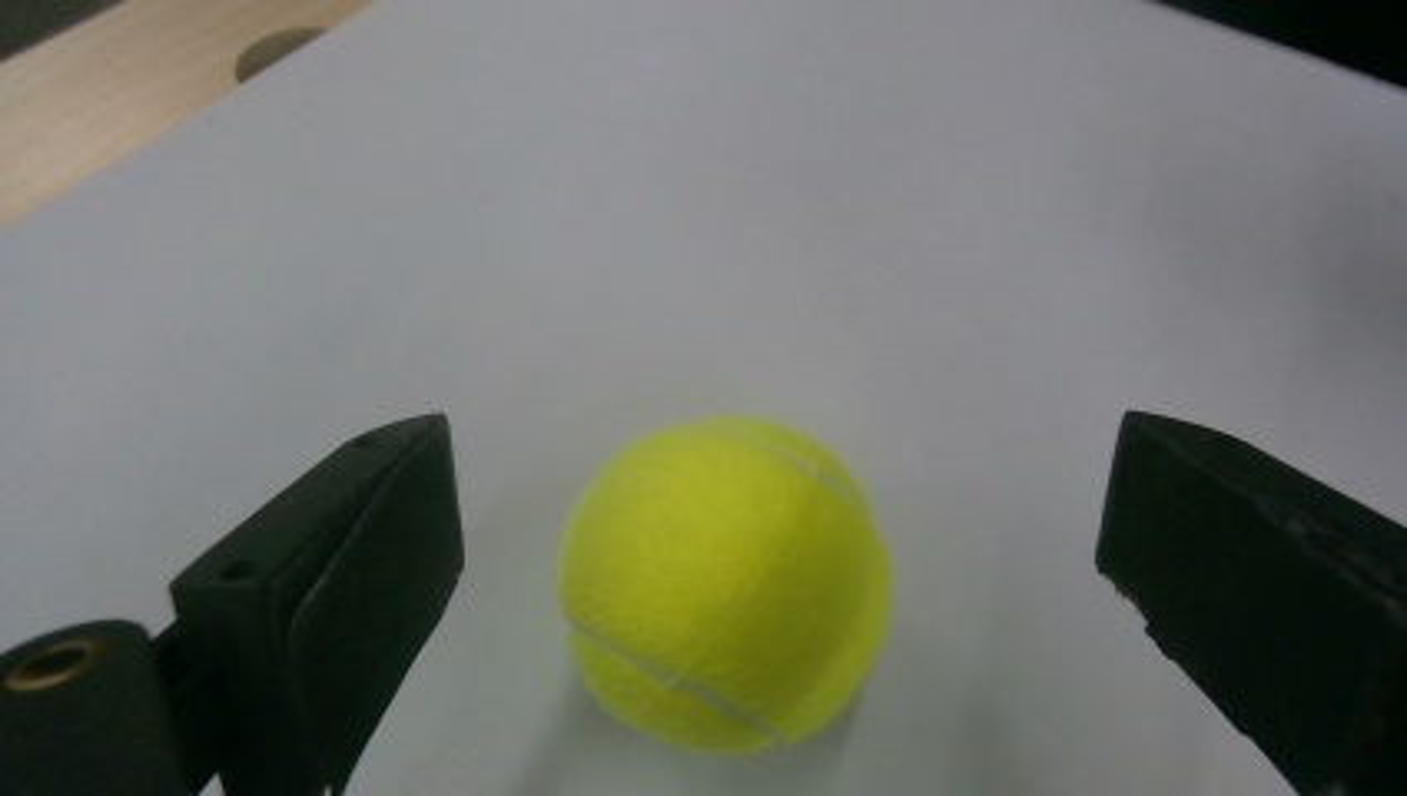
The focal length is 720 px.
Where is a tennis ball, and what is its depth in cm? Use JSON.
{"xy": [725, 562], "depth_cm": 12.1}
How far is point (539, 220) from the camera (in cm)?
23.5
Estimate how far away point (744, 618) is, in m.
0.120
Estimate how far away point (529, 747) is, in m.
0.159
